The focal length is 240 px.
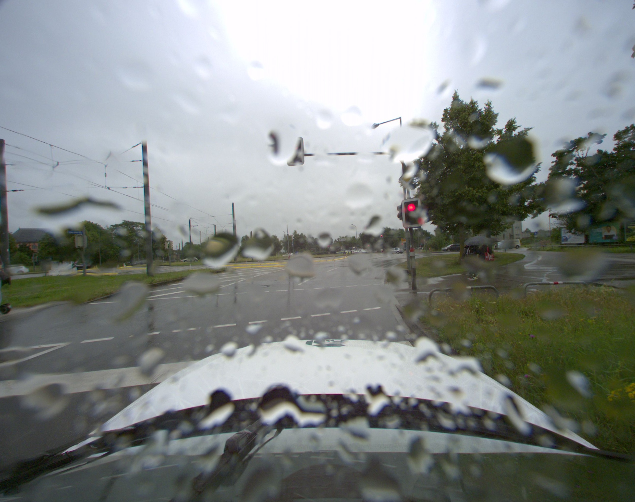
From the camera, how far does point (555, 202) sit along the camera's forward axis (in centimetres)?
3561

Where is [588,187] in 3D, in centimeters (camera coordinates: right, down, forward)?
(3909, -898, 3486)

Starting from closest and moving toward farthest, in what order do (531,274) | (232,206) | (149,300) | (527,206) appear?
(149,300)
(531,274)
(527,206)
(232,206)

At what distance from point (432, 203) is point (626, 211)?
33.1 m

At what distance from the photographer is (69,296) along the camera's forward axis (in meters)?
8.14

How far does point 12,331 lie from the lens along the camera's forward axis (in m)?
6.31

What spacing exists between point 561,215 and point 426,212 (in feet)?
112

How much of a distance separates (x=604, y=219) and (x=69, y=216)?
9803 centimetres

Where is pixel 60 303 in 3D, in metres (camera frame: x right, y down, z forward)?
(-8.26, 1.66, 7.49)

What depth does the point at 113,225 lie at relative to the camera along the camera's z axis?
237 feet

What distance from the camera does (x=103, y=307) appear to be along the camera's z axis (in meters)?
8.24

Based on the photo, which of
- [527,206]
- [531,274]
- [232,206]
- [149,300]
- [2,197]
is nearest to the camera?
[149,300]

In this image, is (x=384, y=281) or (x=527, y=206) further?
(x=527, y=206)

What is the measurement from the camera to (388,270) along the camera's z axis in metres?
14.4

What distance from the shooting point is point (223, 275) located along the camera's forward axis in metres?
15.1

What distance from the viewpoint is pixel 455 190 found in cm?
1472

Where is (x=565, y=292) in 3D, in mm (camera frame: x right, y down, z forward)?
(5074, 891, 4958)

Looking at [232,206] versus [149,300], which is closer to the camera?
[149,300]

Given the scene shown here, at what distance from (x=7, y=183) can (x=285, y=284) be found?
18.5 metres

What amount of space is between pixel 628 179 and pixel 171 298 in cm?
5085

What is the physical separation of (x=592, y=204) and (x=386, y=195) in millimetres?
44137

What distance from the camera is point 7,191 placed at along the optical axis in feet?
47.3

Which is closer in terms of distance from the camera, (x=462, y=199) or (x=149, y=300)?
(x=149, y=300)
